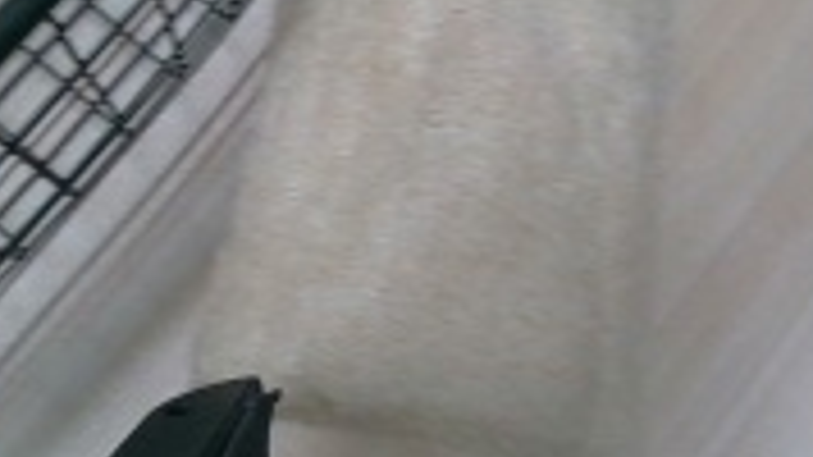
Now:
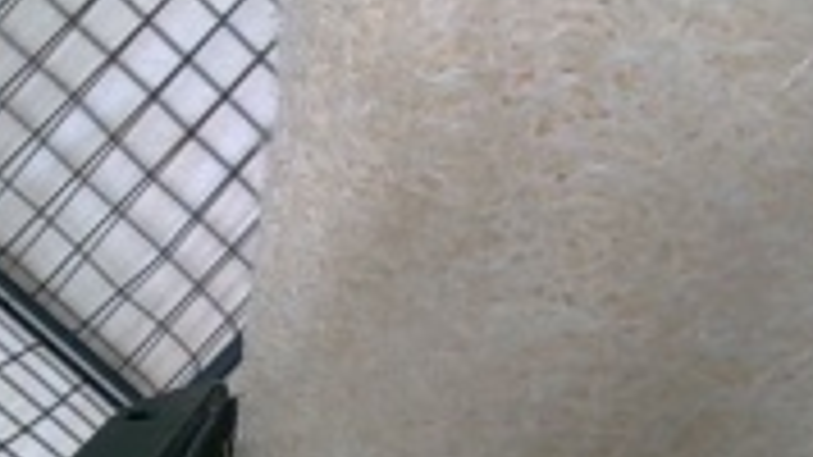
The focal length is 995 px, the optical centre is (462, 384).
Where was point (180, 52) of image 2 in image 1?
out of view
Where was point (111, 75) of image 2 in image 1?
out of view
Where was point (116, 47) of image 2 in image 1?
out of view
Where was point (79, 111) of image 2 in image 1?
out of view
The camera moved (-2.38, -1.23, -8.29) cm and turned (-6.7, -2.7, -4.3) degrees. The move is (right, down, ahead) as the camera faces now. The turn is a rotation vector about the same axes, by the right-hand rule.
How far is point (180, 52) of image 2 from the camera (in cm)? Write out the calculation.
In image 1: out of view, so can't triangulate
Estimated depth ≈ 23.8 cm
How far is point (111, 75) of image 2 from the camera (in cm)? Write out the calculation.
In image 1: out of view, so can't triangulate
Estimated depth ≈ 23.7 cm
